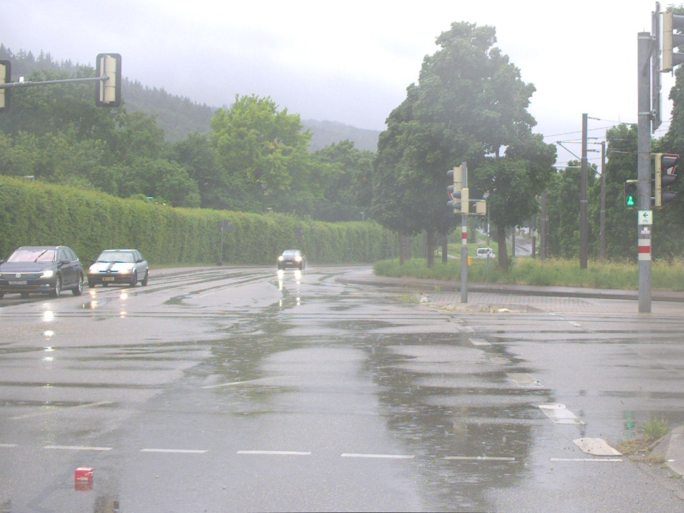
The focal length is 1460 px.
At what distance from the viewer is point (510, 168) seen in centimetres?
5178

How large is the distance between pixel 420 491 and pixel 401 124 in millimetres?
56149

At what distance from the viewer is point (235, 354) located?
19003 mm

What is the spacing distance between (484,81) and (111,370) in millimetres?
37415

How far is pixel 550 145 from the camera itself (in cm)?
5291

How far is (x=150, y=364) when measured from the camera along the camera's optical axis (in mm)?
17288

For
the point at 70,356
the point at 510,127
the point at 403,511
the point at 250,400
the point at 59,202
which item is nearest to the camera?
the point at 403,511

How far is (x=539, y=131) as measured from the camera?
5393cm

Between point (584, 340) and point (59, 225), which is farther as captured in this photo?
point (59, 225)

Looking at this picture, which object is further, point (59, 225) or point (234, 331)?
point (59, 225)

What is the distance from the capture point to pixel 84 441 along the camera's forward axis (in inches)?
420

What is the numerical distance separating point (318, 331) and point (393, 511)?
610 inches

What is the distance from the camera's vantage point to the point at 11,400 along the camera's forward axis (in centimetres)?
1350

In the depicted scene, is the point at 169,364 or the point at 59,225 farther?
the point at 59,225

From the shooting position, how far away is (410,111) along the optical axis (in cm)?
6456

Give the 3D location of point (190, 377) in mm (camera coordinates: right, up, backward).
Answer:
(-1640, -1299, -15824)

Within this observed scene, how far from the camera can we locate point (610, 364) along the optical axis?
695 inches

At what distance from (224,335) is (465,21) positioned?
33979 millimetres

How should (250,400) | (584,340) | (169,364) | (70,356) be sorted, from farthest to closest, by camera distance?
(584,340), (70,356), (169,364), (250,400)

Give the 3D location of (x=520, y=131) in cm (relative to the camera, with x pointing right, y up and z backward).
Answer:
(635, 442, -5211)

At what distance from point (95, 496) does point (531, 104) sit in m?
44.9

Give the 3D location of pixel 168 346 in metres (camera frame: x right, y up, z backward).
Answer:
(-2.40, -1.24, -20.34)

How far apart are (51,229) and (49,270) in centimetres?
2119
